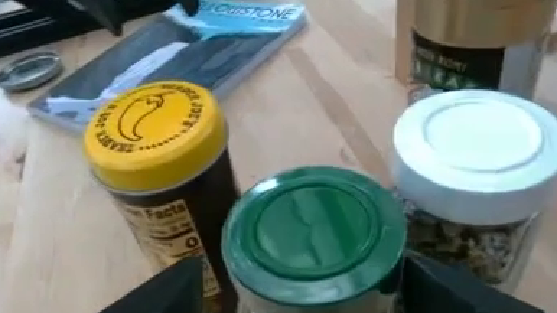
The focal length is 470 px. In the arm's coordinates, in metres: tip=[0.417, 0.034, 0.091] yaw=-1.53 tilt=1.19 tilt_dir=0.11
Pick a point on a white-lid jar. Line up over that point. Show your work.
White-lid jar: at (481, 142)
Going straight down, the gripper lands at: (308, 283)
Offset right in the picture ≈ 0.050 m
Offset up in the picture ≈ 0.036 m
Picture right, in the arm's axes = (cos(yaw), sin(yaw)) = (cos(-1.53), sin(-1.53)) = (0.041, -0.999)
Picture up, in the arm's axes = (-sin(yaw), cos(yaw)) = (0.999, 0.041)
Move = offset right × picture right + offset up × picture up = 0.050 × (0.041, -0.999) + 0.036 × (0.999, 0.041) = (0.038, -0.048) m
Target = tip + move = (0.417, 0.034) + (0.038, -0.048) = (0.455, -0.014) m
Distance to move = √(0.038² + (-0.048)²) = 0.061 m
Already lined up (within 0.02 m)? 0.061 ≥ 0.02, so no
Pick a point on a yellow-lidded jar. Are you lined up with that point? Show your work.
Yellow-lidded jar: at (156, 137)
Going straight down, the gripper lands at: (308, 283)
Offset right in the picture ≈ -0.044 m
Offset up in the picture ≈ 0.058 m
Picture right, in the arm's axes = (cos(yaw), sin(yaw)) = (cos(-1.53), sin(-1.53)) = (0.041, -0.999)
Picture up, in the arm's axes = (-sin(yaw), cos(yaw)) = (0.999, 0.041)
Move = offset right × picture right + offset up × picture up = -0.044 × (0.041, -0.999) + 0.058 × (0.999, 0.041) = (0.056, 0.046) m
Target = tip + move = (0.417, 0.034) + (0.056, 0.046) = (0.473, 0.080) m
Distance to move = √(0.056² + 0.046²) = 0.072 m
Lined up (within 0.02 m)? 0.072 ≥ 0.02, so no
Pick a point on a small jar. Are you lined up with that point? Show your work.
Small jar: at (313, 234)
Going straight down, the gripper lands at: (308, 283)
Offset right in the picture ≈ 0.002 m
Offset up in the picture ≈ 0.009 m
Picture right, in the arm's axes = (cos(yaw), sin(yaw)) = (cos(-1.53), sin(-1.53)) = (0.041, -0.999)
Picture up, in the arm's axes = (-sin(yaw), cos(yaw)) = (0.999, 0.041)
Move = offset right × picture right + offset up × picture up = 0.002 × (0.041, -0.999) + 0.009 × (0.999, 0.041) = (0.009, -0.002) m
Target = tip + move = (0.417, 0.034) + (0.009, -0.002) = (0.426, 0.032) m
Distance to move = √(0.009² + (-0.002)²) = 0.009 m
Lined up (within 0.02 m)? 0.009 < 0.02, so yes
